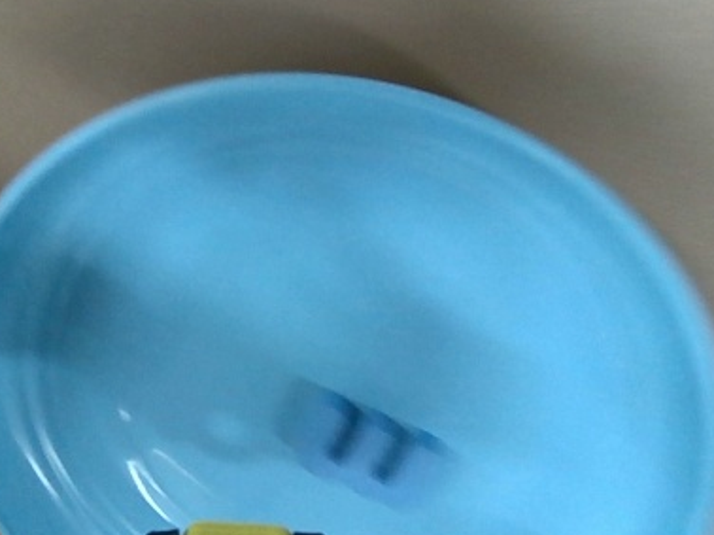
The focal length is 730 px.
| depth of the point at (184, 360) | 198 mm. |
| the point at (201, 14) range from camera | 166 mm. |
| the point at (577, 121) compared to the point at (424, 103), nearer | The point at (424, 103). |
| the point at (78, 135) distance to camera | 155 mm. |
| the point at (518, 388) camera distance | 194 mm. |
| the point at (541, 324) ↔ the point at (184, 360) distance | 94 mm. |
